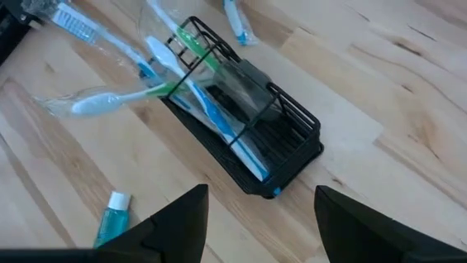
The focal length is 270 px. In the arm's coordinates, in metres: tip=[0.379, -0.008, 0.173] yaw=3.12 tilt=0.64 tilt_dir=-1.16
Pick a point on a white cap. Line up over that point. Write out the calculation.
White cap: at (119, 198)
Spot straight below the gripper: (298, 203)
Offset right in the image ≈ -0.207 m
Offset up in the image ≈ 0.005 m
Image right, in the arm's axes = (cos(yaw), sin(yaw)) = (cos(3.12), sin(3.12)) = (-1.000, 0.022)
Image up, in the arm's axes = (-sin(yaw), cos(yaw)) = (-0.022, -1.000)
Move = offset right × image right + offset up × image up = -0.207 × (-1.000, 0.022) + 0.005 × (-0.022, -1.000) = (0.207, -0.010) m
New position = tip + move = (0.379, -0.008) + (0.207, -0.010) = (0.586, -0.018) m
Distance to move = √(0.207² + (-0.010)²) = 0.207 m
Lined up to begin with (within 0.02 m)? 0.207 ≥ 0.02, so no
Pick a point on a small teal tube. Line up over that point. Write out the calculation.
Small teal tube: at (114, 222)
Spot straight below the gripper: (298, 203)
Offset right in the image ≈ -0.214 m
Offset up in the image ≈ -0.023 m
Image right, in the arm's axes = (cos(yaw), sin(yaw)) = (cos(3.12), sin(3.12)) = (-1.000, 0.022)
Image up, in the arm's axes = (-sin(yaw), cos(yaw)) = (-0.022, -1.000)
Move = offset right × image right + offset up × image up = -0.214 × (-1.000, 0.022) + (-0.023) × (-0.022, -1.000) = (0.215, 0.018) m
New position = tip + move = (0.379, -0.008) + (0.215, 0.018) = (0.594, 0.010) m
Distance to move = √(0.215² + 0.018²) = 0.216 m
Lined up to begin with (within 0.02 m)? 0.216 ≥ 0.02, so no
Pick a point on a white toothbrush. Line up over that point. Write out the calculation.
White toothbrush: at (162, 53)
Spot straight below the gripper: (298, 203)
Offset right in the image ≈ -0.098 m
Offset up in the image ≈ 0.123 m
Image right, in the arm's axes = (cos(yaw), sin(yaw)) = (cos(3.12), sin(3.12)) = (-1.000, 0.022)
Image up, in the arm's axes = (-sin(yaw), cos(yaw)) = (-0.022, -1.000)
Move = offset right × image right + offset up × image up = -0.098 × (-1.000, 0.022) + 0.123 × (-0.022, -1.000) = (0.095, -0.125) m
New position = tip + move = (0.379, -0.008) + (0.095, -0.125) = (0.474, -0.133) m
Distance to move = √(0.095² + (-0.125)²) = 0.157 m
Lined up to begin with (within 0.02 m)? 0.157 ≥ 0.02, so no
